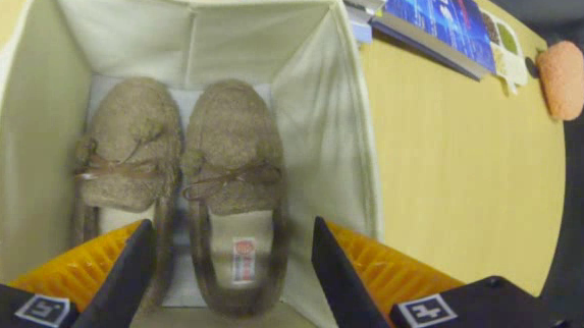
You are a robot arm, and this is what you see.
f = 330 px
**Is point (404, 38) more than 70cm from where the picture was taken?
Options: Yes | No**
No

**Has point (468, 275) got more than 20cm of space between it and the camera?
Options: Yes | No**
Yes

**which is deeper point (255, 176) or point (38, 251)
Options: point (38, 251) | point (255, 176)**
point (255, 176)

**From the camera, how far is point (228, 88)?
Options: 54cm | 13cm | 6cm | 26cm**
26cm

